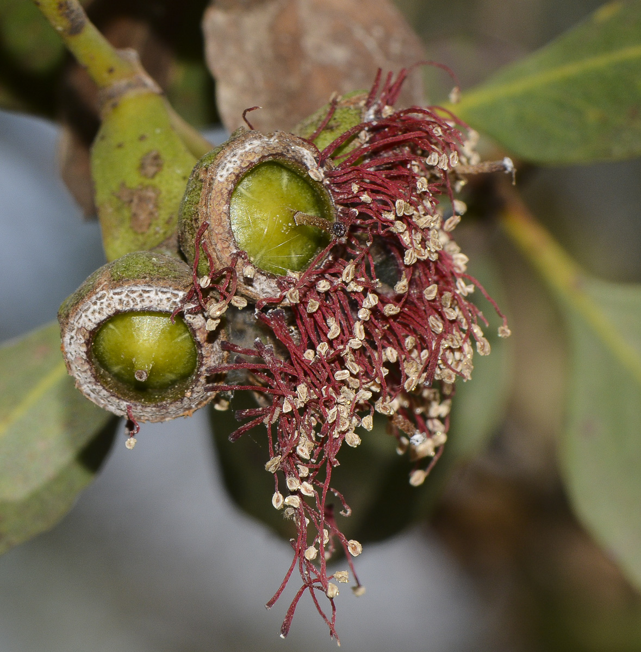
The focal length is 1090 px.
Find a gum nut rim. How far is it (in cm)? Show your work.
Location: (228, 180)
Opposite edges: (237, 291), (272, 132)
Span in the image = sqrt((272 - 237)^2 + (291 - 132)^2) = 163 px
Actual span ≈ 1.3 cm
Distance = focal length * actual span / span in the image = 1090 * 1.3 / 163 = 8.7 cm
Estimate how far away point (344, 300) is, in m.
0.096
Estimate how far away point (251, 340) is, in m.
0.095
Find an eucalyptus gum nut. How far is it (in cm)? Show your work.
Location: (152, 342)
Opposite edges: (101, 267), (179, 416)
Span in the image = sqrt((179 - 101)^2 + (416 - 267)^2) = 168 px
Actual span ≈ 1.4 cm
Distance = focal length * actual span / span in the image = 1090 * 1.4 / 168 = 9.1 cm
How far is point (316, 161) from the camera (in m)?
0.093
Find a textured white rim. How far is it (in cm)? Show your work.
Location: (129, 303)
Opposite edges: (71, 314), (213, 394)
Span in the image = sqrt((213 - 71)^2 + (394 - 314)^2) = 163 px
Actual span ≈ 1.4 cm
Distance = focal length * actual span / span in the image = 1090 * 1.4 / 163 = 9.4 cm
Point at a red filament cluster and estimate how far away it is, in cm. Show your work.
Location: (361, 325)
Opposite edges: (282, 634), (404, 75)
Span in the image = sqrt((404 - 282)^2 + (634 - 75)^2) = 572 px
Actual span ≈ 5.1 cm
Distance = focal length * actual span / span in the image = 1090 * 5.1 / 572 = 9.7 cm
